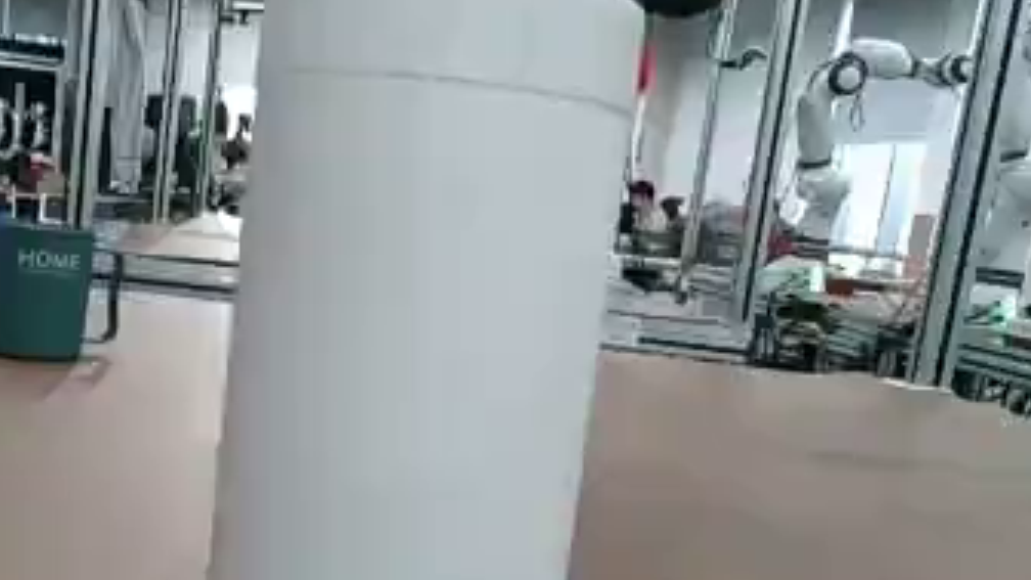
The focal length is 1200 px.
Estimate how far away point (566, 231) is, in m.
0.168
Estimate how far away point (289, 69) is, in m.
0.166
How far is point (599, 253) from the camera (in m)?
0.176
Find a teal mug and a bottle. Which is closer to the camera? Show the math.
Teal mug: at (35, 265), depth ≈ 85.5 cm
Bottle: at (449, 102), depth ≈ 15.8 cm
Comparison: 15.8 < 85.5
Closer: bottle
